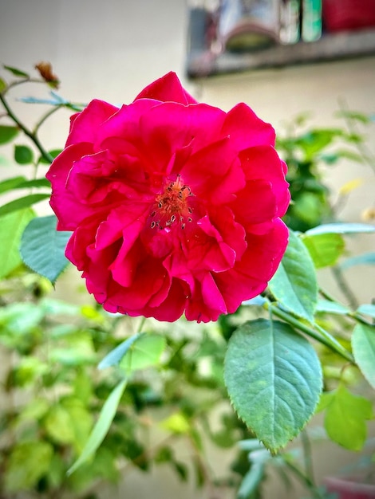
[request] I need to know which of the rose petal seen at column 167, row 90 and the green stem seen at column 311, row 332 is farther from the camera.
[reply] green stem
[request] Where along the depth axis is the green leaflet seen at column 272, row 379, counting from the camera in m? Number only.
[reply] 0.252
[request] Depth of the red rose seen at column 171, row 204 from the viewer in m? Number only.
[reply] 0.255
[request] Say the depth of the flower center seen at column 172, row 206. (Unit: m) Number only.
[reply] 0.256
